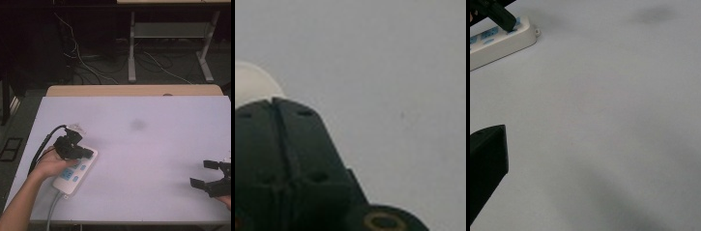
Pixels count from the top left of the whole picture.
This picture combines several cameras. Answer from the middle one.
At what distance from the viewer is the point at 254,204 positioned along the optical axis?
0.08 meters

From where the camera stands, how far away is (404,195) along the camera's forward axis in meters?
0.16

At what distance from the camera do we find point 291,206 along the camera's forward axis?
77 millimetres

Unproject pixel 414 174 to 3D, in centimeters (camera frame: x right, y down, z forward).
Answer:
(1.8, 1.8, 16.2)

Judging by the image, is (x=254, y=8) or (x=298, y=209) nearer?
(x=298, y=209)

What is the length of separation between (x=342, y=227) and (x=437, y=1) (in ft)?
0.42

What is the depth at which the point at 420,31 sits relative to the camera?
178 mm

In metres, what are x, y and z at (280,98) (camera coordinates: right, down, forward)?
(-0.016, -0.004, 0.116)

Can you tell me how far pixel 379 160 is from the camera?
158 mm

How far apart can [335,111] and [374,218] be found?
8.4cm

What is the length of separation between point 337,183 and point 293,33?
0.293 feet

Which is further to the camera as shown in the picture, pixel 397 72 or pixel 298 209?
pixel 397 72

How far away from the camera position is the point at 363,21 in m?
0.17

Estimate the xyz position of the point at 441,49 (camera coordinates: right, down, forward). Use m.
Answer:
(0.029, -0.022, 0.180)

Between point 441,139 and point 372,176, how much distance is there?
2.8cm

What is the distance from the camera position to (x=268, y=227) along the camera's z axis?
0.251ft

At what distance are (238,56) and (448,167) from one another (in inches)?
2.89

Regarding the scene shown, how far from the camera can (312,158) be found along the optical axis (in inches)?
3.32

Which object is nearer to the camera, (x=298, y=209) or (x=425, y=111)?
(x=298, y=209)

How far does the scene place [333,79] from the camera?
16.0 centimetres

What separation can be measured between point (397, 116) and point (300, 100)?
0.03m
